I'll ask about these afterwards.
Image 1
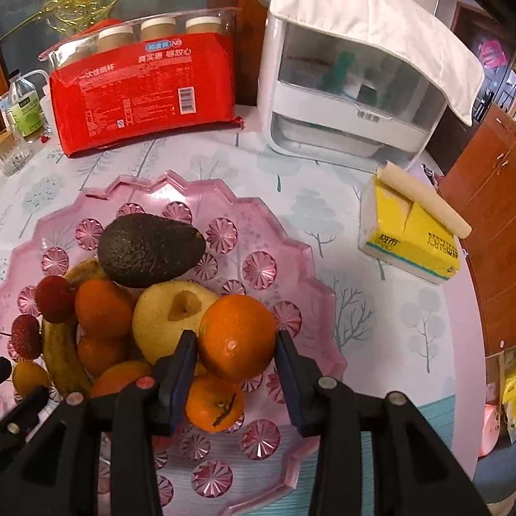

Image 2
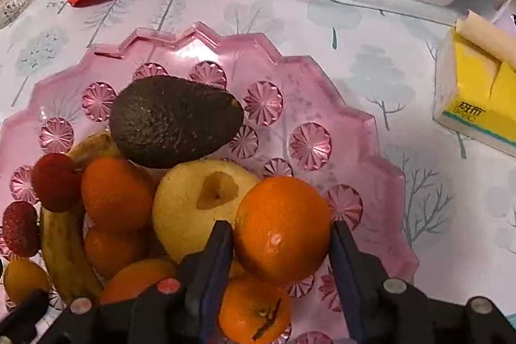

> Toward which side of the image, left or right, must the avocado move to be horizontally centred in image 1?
right
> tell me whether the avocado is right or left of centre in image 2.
left
